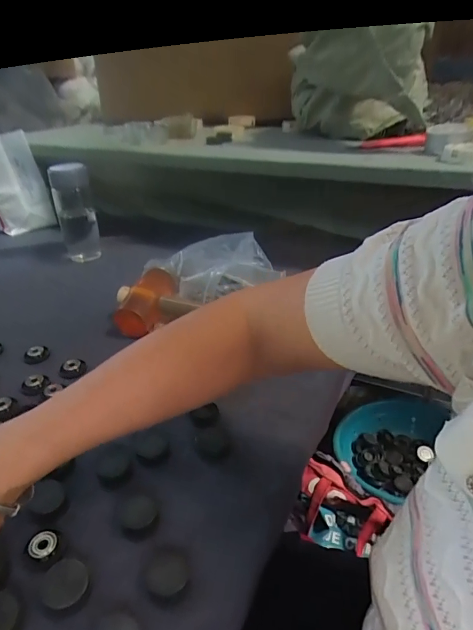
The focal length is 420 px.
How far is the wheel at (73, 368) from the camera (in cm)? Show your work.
Endpoints: (59, 368), (86, 368)
True span ≈ 3.5 cm
Span in pixels = 86 − 59 = 27 px
Depth = focal length × true span / span in pixels = 420 × 3.5 / 27 = 54.4 cm
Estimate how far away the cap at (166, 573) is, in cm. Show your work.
Endpoints: (166, 552), (166, 599)
True span ≈ 3.5 cm
Span in pixels = 599 − 552 = 47 px
Depth = focal length × true span / span in pixels = 420 × 3.5 / 47 = 31.3 cm
